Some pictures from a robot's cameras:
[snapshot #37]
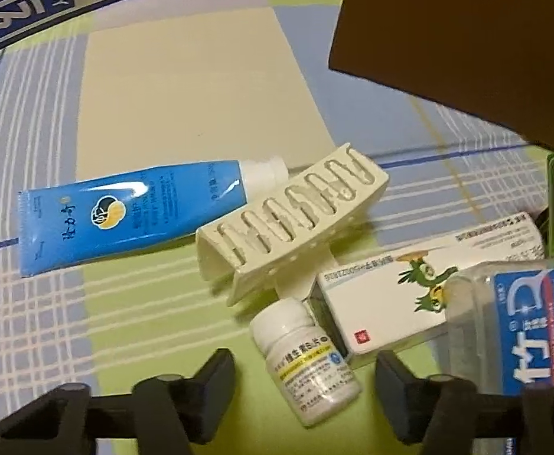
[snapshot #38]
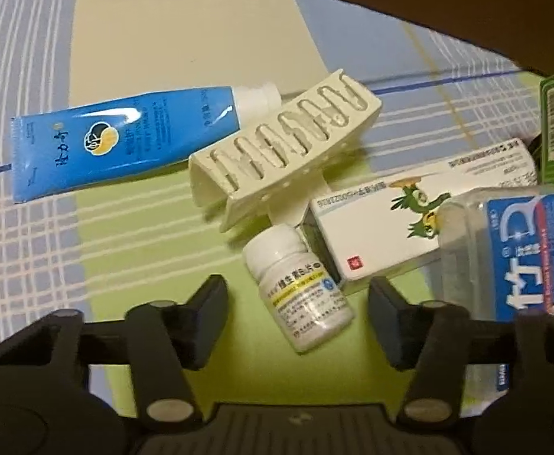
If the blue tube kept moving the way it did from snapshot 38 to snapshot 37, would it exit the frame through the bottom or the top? The bottom
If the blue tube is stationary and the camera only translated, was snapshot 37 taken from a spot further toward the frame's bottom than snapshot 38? No
